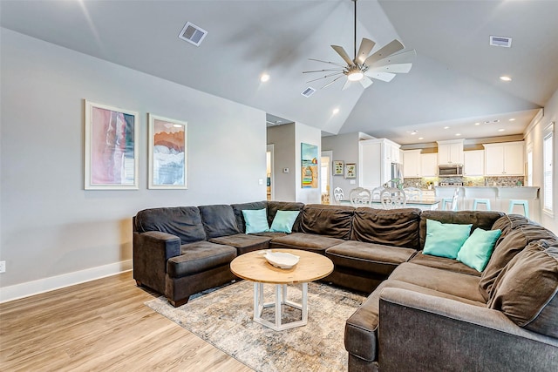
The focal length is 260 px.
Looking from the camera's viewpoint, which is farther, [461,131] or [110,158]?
[461,131]

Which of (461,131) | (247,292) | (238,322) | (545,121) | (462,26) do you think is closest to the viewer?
(238,322)

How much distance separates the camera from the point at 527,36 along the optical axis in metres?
3.10

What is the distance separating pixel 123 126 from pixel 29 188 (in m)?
1.24

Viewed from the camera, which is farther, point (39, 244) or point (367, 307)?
point (39, 244)

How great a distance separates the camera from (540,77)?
13.2ft

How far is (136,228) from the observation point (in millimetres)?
3100

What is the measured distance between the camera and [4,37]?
8.80 feet

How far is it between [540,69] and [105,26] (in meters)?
5.79

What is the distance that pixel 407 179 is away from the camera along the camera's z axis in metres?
9.79

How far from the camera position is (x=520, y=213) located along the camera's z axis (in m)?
5.58

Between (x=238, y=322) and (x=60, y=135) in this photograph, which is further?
(x=60, y=135)

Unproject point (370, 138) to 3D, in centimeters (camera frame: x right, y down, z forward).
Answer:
(293, -152, 842)

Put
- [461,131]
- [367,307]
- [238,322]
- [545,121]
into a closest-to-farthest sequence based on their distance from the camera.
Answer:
1. [367,307]
2. [238,322]
3. [545,121]
4. [461,131]

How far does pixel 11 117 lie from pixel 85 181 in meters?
0.91

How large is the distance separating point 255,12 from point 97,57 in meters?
2.07

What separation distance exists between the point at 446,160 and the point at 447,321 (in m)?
9.06

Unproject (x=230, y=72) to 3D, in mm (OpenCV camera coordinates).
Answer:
(-791, -1853, 4277)

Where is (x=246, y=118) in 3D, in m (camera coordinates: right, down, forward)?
(-0.66, -1.36, 5.29)

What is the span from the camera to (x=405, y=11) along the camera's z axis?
373 cm

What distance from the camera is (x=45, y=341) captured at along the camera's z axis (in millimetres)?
2014

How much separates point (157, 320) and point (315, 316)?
140cm

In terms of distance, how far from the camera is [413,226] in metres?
3.16
